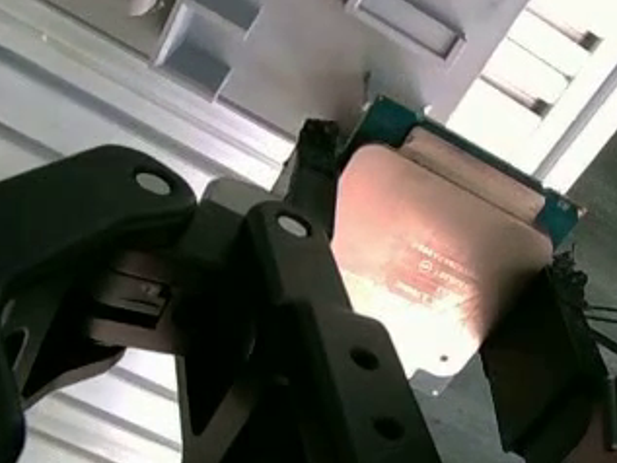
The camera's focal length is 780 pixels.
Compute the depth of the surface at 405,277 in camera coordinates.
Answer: about 14.6 centimetres
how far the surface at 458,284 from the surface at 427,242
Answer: about 1.1 centimetres
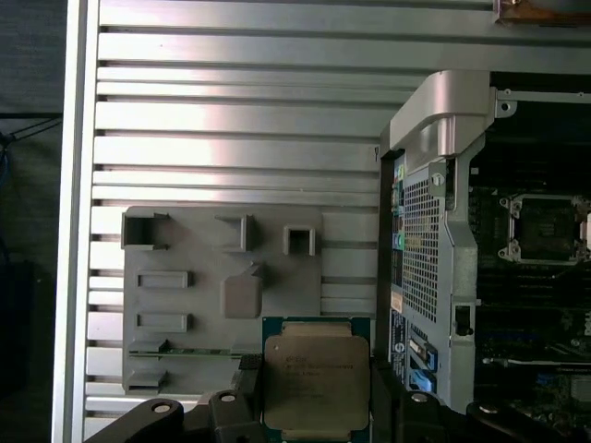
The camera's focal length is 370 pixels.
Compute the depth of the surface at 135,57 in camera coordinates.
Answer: about 41.8 centimetres
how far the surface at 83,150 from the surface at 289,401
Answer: about 39.0 centimetres
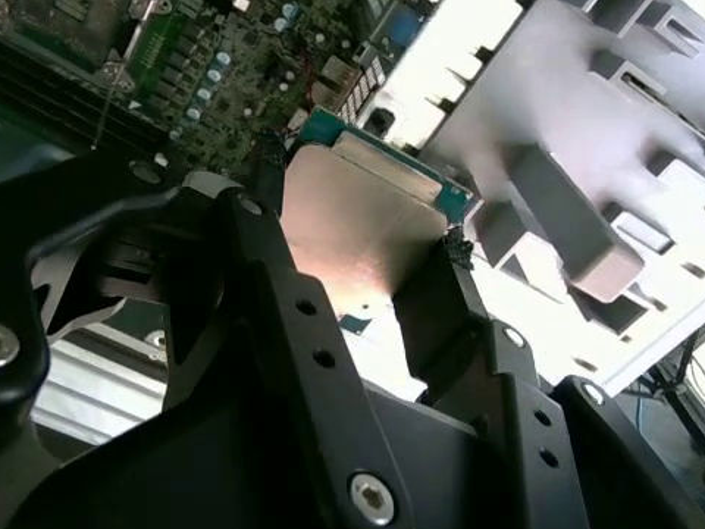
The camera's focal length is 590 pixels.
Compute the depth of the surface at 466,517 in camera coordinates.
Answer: about 7.6 centimetres
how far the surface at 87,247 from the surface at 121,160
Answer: about 1.8 centimetres
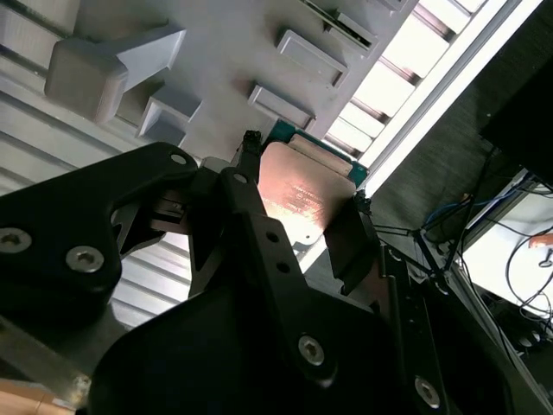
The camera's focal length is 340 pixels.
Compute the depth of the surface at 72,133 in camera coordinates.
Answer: about 31.9 centimetres
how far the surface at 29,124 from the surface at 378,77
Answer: about 31.7 centimetres
